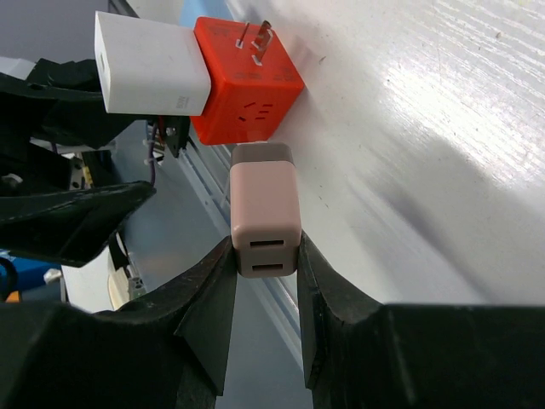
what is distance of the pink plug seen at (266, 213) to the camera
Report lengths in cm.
12.2 cm

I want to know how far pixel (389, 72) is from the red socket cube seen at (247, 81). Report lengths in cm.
8.1 cm

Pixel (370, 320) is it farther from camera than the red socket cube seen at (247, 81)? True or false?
false

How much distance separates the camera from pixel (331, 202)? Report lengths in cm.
22.2 cm

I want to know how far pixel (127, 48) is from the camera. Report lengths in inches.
7.1 in

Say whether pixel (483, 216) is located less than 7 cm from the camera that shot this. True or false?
false

